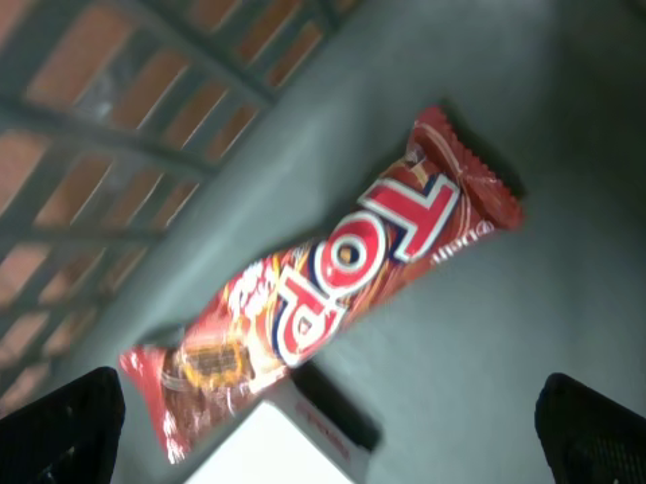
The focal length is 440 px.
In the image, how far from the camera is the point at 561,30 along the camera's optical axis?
0.505ft

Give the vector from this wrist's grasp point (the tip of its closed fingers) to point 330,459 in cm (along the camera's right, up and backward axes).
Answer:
(0.2, -4.7, -6.7)

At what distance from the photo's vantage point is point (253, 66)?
14.3 cm

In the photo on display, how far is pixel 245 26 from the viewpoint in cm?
12.7

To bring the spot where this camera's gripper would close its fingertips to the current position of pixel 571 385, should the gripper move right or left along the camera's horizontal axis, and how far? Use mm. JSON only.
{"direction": "right", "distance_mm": 47}

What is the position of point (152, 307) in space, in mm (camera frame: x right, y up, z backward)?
(-77, -30, -200)

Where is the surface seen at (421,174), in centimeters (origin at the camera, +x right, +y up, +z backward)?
(3.4, 2.3, -14.8)

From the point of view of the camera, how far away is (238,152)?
0.176 metres

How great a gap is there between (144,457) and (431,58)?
21.8 centimetres

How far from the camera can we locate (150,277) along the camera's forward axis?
0.194 m

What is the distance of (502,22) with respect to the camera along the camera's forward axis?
0.520ft

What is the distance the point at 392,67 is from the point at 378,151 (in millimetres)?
32

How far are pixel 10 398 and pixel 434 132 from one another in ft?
0.676

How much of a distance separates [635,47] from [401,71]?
0.264 feet

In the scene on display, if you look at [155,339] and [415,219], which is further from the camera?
[155,339]

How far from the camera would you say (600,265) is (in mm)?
157

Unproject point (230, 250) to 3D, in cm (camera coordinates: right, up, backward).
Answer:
(-4.0, -0.4, -19.1)

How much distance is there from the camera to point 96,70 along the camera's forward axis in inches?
4.04

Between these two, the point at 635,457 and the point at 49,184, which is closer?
the point at 635,457

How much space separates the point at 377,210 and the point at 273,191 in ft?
0.176

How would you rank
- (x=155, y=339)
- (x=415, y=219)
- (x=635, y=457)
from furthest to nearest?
1. (x=155, y=339)
2. (x=415, y=219)
3. (x=635, y=457)

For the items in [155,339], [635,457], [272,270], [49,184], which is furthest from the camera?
[155,339]

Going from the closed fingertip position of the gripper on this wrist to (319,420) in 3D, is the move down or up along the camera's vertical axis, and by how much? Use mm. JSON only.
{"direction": "down", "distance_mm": 37}

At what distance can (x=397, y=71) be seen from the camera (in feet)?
0.553

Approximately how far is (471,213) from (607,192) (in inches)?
2.06

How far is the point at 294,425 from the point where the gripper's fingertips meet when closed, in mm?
77
